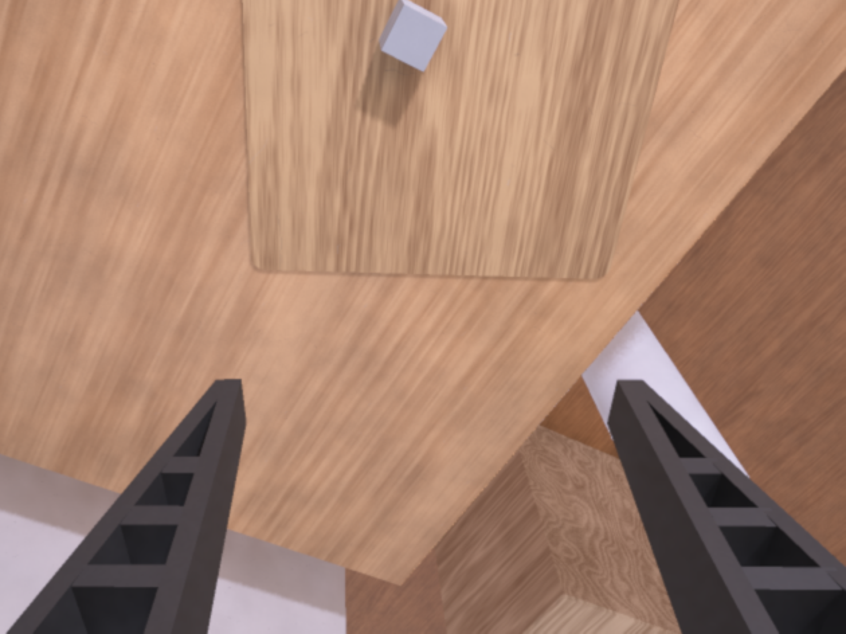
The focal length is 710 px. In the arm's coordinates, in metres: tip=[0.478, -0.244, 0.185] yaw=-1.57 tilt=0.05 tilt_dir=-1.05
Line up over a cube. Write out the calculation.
Cube: at (412, 34)
Spot straight below the gripper: (367, 44)
Error right in the image ≈ 0.022 m
Error up in the image ≈ 0.010 m
Image right, in the arm's axes = (cos(yaw), sin(yaw)) = (cos(-1.57), sin(-1.57)) = (0.001, -1.000)
Image up, in the arm's axes = (-sin(yaw), cos(yaw)) = (1.000, 0.001)
Move = error right · image right + error up · image up = 0.022 · (0.001, -1.000) + 0.010 · (1.000, 0.001) = (0.010, -0.022) m
Target = tip + move = (0.478, -0.244) + (0.010, -0.022) = (0.488, -0.266) m
Length of the move = √(0.010² + (-0.022)²) = 0.024 m
Lined up to begin with (within 0.02 m)? 0.024 ≥ 0.02, so no
